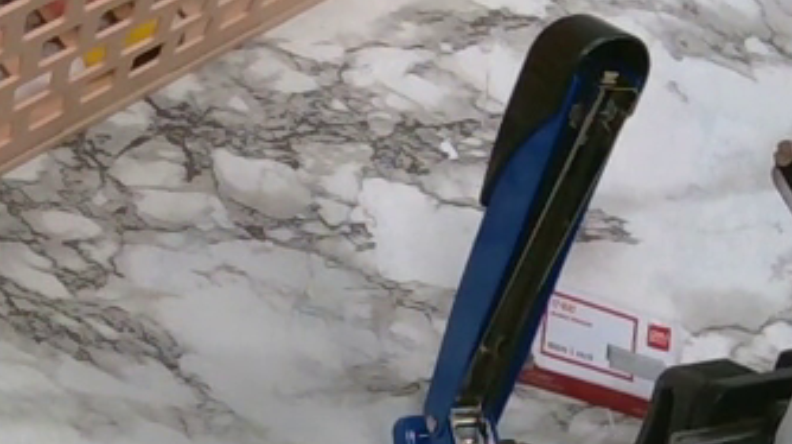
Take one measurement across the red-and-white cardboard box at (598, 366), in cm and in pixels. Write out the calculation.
True size ≈ 4.0 cm
Endpoints: (588, 401), (618, 306)
Apparent size = √((618 − 588)² + (401 − 306)²) = 100 px
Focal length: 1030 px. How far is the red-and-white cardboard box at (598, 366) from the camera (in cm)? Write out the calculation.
Depth = focal length × true size / apparent size = 1030 × 4.0 / 100 = 41.2 cm
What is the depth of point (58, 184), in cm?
36.2
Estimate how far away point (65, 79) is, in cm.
32.7
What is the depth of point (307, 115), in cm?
40.2
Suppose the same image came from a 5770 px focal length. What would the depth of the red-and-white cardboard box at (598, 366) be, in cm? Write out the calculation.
Depth = focal length × true size / apparent size = 5770 × 4.0 / 100 = 230.8 cm
